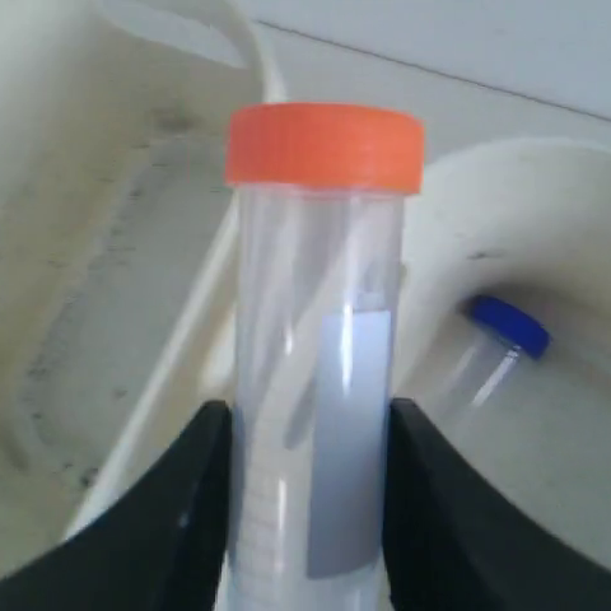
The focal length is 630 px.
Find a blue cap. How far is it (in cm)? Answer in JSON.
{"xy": [513, 325], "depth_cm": 27.0}
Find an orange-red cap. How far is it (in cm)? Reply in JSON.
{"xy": [307, 145], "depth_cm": 8.8}
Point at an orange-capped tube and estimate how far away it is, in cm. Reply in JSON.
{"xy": [325, 175], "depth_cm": 8.8}
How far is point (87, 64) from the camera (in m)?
0.320
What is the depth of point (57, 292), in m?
0.374
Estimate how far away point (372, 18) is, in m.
0.345
